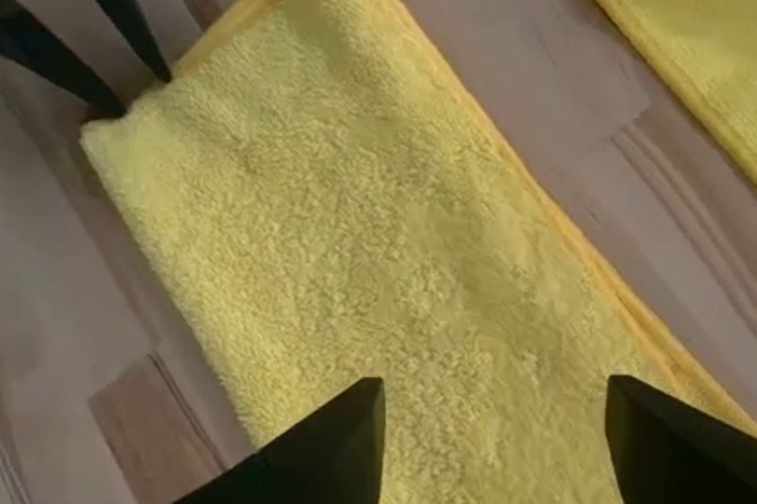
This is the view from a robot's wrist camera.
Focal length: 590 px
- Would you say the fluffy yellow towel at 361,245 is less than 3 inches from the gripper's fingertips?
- No
